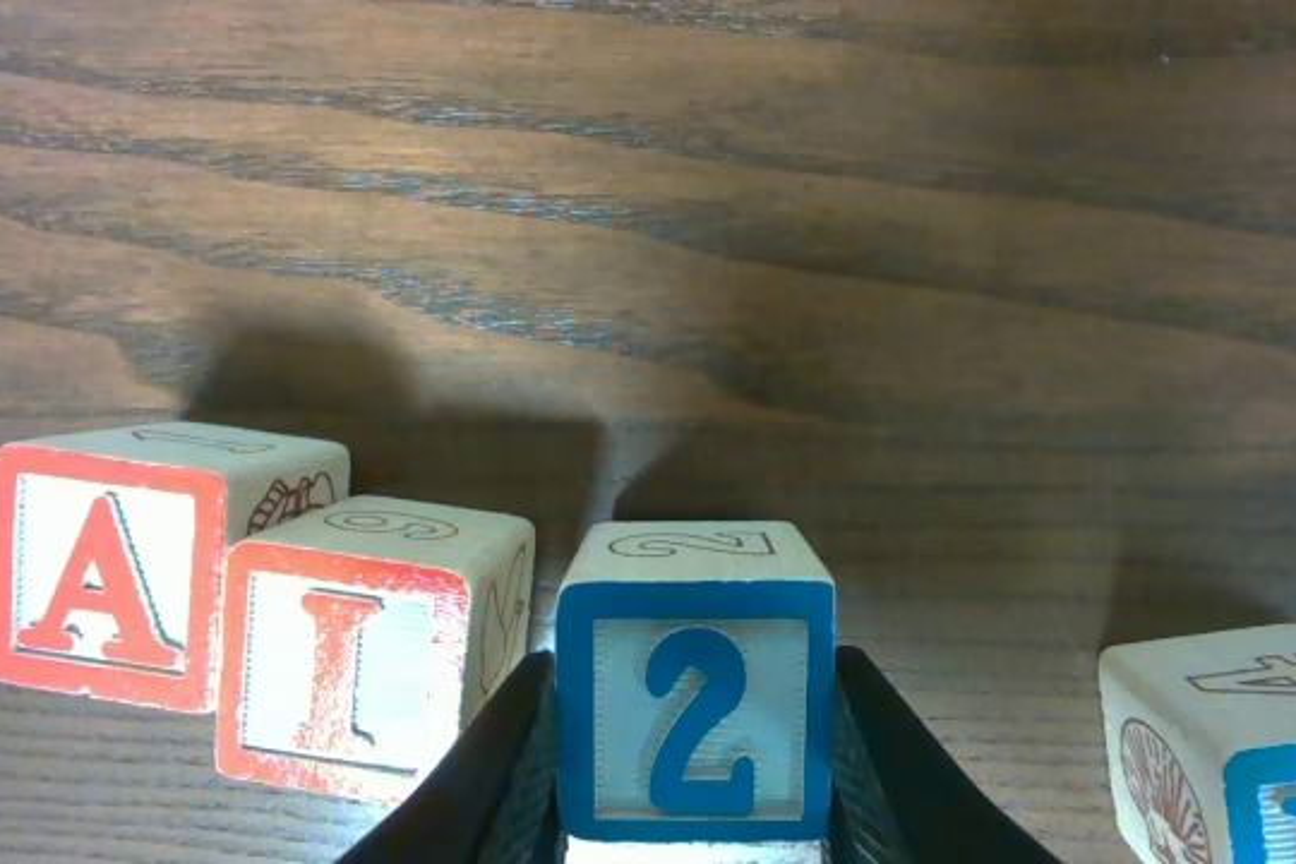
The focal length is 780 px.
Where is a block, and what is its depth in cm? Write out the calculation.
Position in the image: (697, 598)
Edge pixels: (557, 681), (833, 681)
Size in pixels = 833 - 557 = 276 px
Real size ≈ 2.8 cm
Depth = focal length × real size / size in pixels = 780 × 2.8 / 276 = 7.9 cm
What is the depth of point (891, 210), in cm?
11.0
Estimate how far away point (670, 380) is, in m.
0.12
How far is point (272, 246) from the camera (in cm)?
11.7
